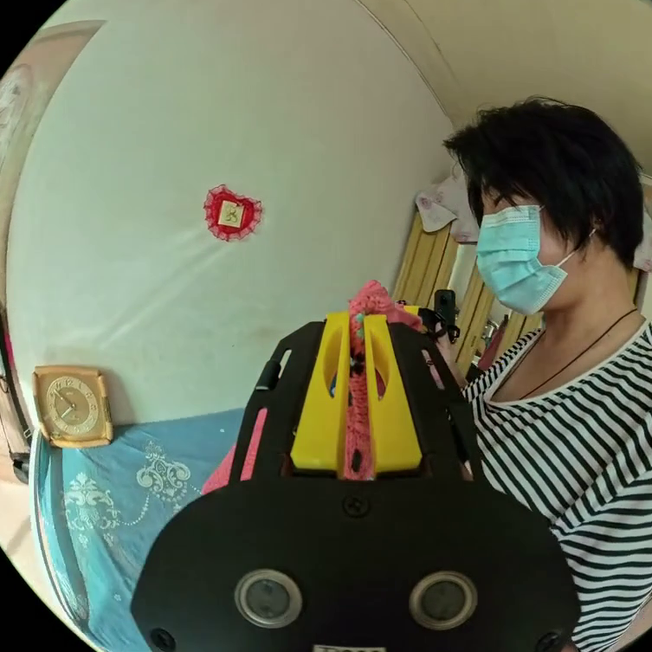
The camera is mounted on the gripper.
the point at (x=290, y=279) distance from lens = 1.16 m
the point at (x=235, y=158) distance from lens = 0.77 m
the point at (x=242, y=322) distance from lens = 1.06 m
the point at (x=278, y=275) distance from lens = 1.10 m
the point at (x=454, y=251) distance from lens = 1.63 m
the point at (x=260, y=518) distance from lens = 0.05 m
